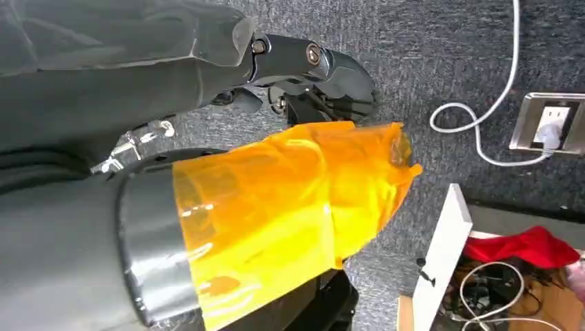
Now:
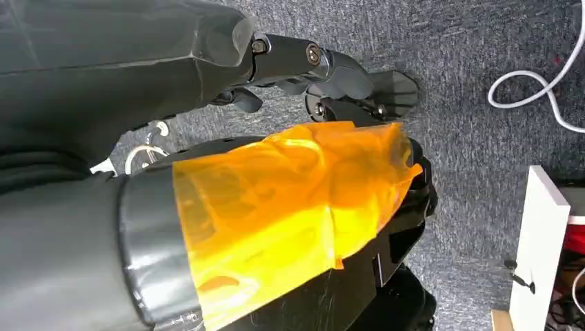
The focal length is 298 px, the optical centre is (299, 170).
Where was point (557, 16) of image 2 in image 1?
[494, 64]
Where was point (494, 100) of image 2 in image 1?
[434, 123]
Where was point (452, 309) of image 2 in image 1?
[369, 293]
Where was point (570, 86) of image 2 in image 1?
[492, 124]
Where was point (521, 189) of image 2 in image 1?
[440, 201]
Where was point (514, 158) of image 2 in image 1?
[440, 175]
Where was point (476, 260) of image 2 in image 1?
[395, 254]
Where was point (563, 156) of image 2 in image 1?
[476, 179]
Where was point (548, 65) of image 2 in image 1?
[480, 103]
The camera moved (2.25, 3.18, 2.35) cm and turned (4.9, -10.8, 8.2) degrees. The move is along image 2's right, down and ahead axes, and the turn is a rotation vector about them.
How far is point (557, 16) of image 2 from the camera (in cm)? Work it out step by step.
Match in image 1: (494, 64)
Lens distortion: small
Without the rotation = (494, 64) rotated by (-4.9, 10.8, -8.2) degrees = (559, 44)
Disparity in y = 44 − 16 = 28 px
Pixels from centre = 44 − 170 = -126 px
Depth = (focal length × move down − pixels from centre × move ahead) / disparity = (298 × 3.18 − (-126) × 2.35) / 28 = (947.64 − (-296.1)) / 28 = 1243.74 / 28 = 44.4 cm
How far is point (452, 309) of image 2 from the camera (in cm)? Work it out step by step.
Match in image 1: (369, 293)
Lens distortion: small
Without the rotation = (369, 293) rotated by (-4.9, 10.8, -8.2) degrees = (457, 317)
Disparity in y = 317 − 309 = 8 px, too small to triangulate
Depth by eye ≈ 76.5 cm
